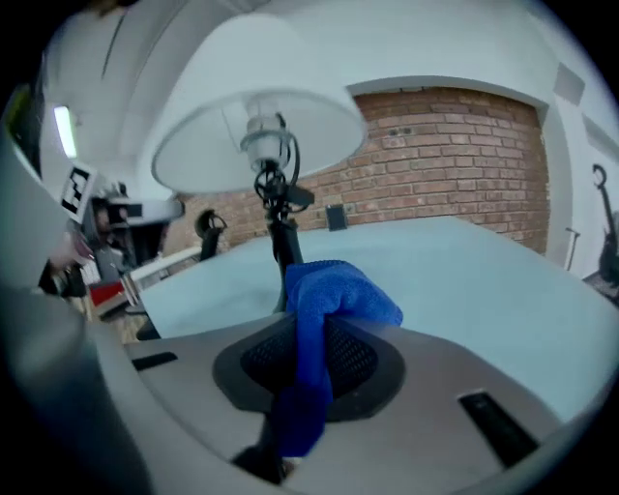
Operator: Estimate how far from the lens the blue cloth at <325, 310> is. In inches, please.
Robot: 3.6 inches
Operator: Estimate how far from the lens the surface at <303, 362> is. In inches, please.
Robot: 3.4 inches
Operator: Estimate how far from the lens the surface at <189, 211> is. In inches, please.
Robot: 56.3 inches
Operator: Estimate how far from the lens the surface at <234, 205> is. In inches, please.
Robot: 43.3 inches
Operator: Estimate how far from the lens the surface at <204, 202> is. In inches, please.
Robot: 49.5 inches
